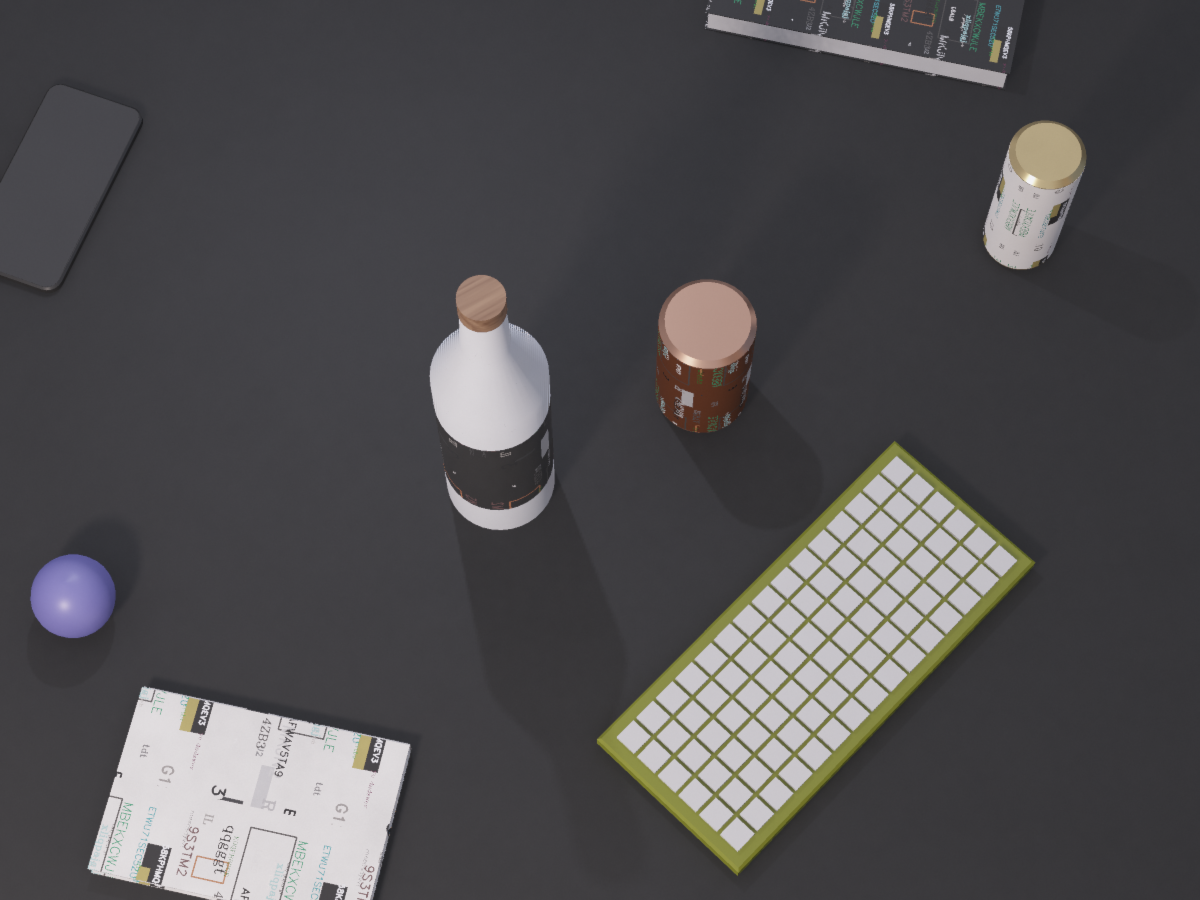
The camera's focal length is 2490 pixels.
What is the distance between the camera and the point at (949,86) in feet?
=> 6.1 feet
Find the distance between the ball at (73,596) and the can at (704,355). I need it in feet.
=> 1.5 feet
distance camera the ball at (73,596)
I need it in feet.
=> 5.5 feet
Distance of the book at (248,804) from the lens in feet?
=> 5.4 feet
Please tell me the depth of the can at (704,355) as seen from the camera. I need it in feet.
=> 5.4 feet
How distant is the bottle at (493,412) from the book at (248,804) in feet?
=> 1.1 feet
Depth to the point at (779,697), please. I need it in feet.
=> 5.5 feet
